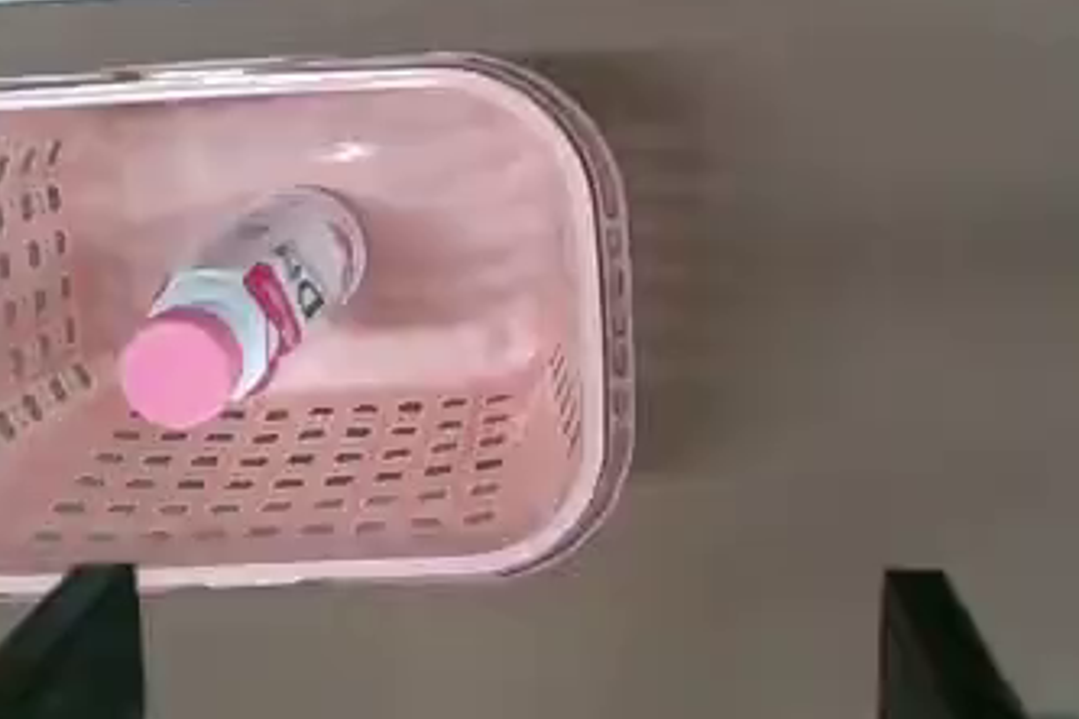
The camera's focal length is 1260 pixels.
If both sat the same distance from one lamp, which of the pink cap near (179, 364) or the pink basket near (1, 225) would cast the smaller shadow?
the pink cap
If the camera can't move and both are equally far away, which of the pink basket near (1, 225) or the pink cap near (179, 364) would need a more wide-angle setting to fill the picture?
the pink basket
